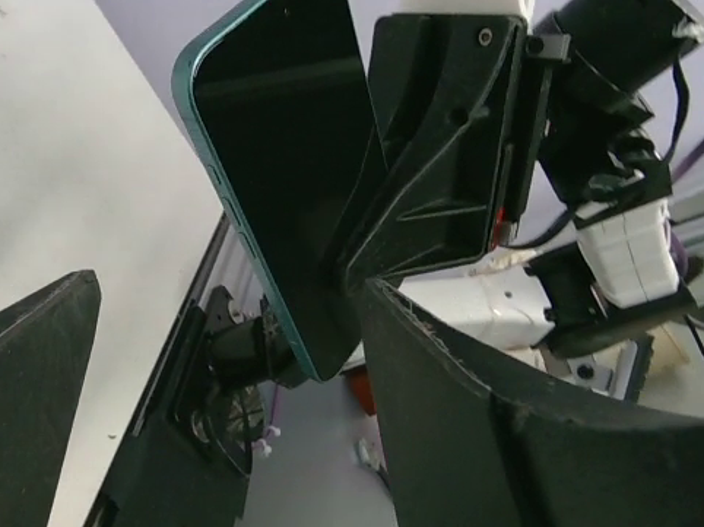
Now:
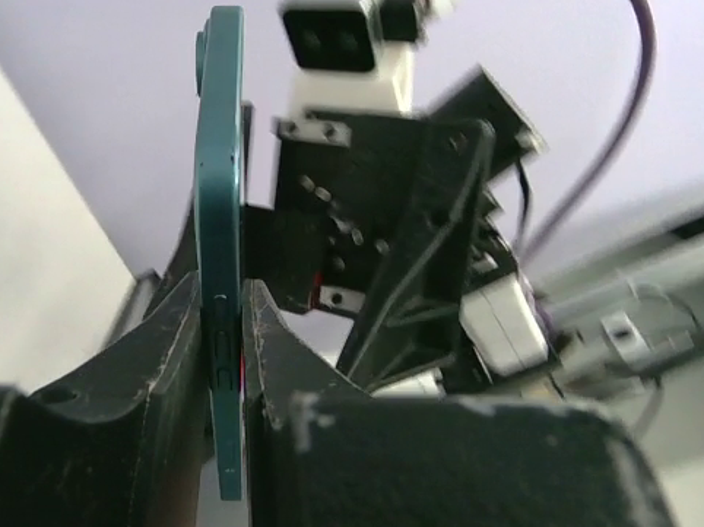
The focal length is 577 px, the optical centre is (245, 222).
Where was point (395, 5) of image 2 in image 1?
moved
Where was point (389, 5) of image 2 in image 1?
moved
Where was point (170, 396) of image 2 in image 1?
on the gripper
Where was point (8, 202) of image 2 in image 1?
[102, 126]
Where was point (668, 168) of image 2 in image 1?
out of view
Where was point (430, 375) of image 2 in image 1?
[546, 307]
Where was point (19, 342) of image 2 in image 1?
[119, 265]
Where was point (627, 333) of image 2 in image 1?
out of view
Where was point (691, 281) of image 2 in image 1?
out of view
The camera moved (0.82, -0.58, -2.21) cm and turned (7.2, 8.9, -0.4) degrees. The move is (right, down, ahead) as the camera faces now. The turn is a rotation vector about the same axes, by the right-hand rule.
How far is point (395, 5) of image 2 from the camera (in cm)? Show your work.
Same point in image 1: it moved, so can't triangulate
Depth by eye ≈ 25.6 cm
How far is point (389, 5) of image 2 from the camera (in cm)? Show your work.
Same point in image 1: it moved, so can't triangulate
Depth by eye ≈ 25.5 cm
